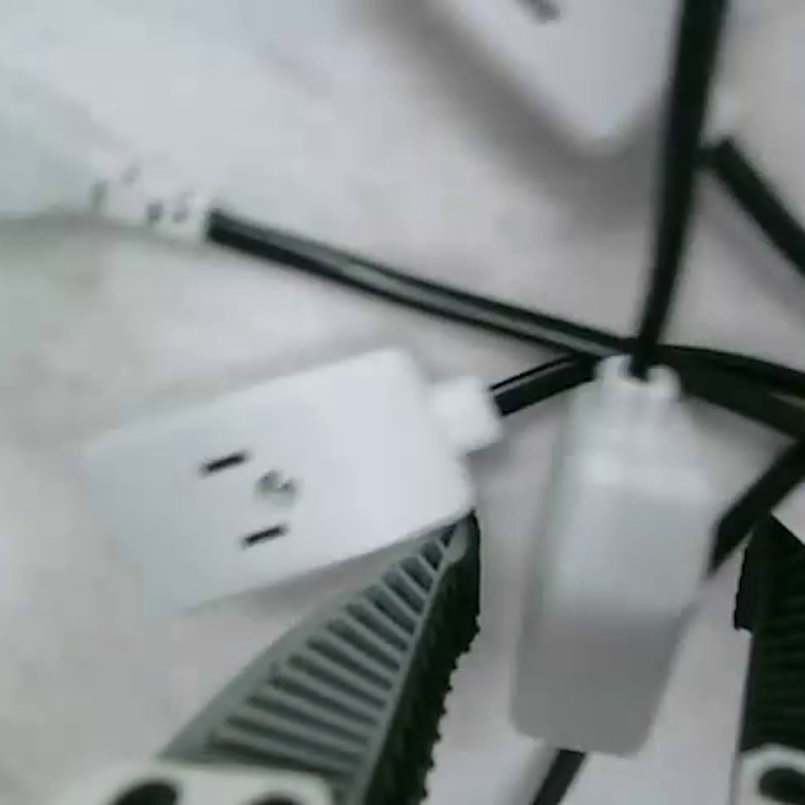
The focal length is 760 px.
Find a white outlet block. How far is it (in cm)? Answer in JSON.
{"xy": [584, 59], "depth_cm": 9.4}
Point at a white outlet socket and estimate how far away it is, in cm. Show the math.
Pixel: (272, 482)
Opposite edges: (116, 531), (449, 426)
Size in the image = √((449 - 116)² + (531 - 426)²) = 349 px
Real size ≈ 5.0 cm
Distance = focal length · real size / size in the image = 760 · 5.0 / 349 = 10.9 cm
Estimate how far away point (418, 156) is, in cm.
10.4
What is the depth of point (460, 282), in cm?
11.2
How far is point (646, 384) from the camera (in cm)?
11.4
